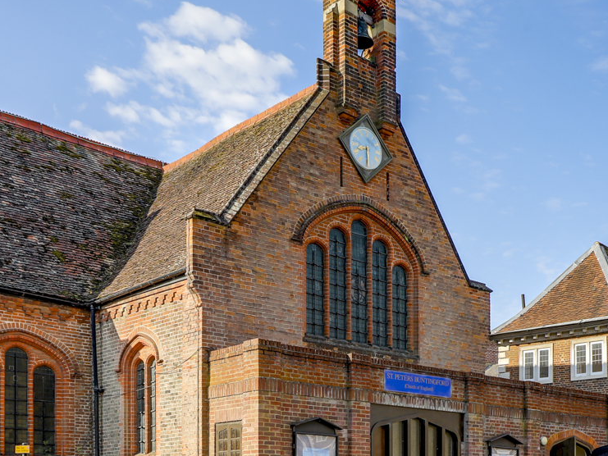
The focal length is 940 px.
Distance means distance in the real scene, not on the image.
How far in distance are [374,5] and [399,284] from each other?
749cm

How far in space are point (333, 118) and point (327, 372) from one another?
7.59 meters

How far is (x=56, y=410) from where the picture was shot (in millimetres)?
22512

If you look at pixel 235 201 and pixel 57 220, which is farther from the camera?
pixel 57 220

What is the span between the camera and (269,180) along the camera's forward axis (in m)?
21.7

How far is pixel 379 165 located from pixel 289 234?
3725 millimetres

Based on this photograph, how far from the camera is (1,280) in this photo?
2186 centimetres

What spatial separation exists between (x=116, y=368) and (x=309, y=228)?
557 centimetres

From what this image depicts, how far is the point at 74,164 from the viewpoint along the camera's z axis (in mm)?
27505

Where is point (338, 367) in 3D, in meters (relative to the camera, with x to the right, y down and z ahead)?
(0.69, 2.80, 18.84)

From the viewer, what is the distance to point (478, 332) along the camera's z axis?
85.5ft

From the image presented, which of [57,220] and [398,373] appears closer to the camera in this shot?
[398,373]

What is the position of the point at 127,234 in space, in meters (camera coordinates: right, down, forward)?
(-4.77, 0.20, 25.96)

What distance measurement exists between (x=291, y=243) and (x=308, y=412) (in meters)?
4.97

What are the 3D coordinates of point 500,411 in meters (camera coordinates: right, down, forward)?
(4.74, 4.43, 22.32)

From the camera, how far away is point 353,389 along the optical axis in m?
19.0

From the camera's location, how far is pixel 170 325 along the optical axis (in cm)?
2048

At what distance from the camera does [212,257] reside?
66.1ft

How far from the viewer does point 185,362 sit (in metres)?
19.7

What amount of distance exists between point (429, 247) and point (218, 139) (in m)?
7.18

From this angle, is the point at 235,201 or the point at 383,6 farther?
the point at 383,6
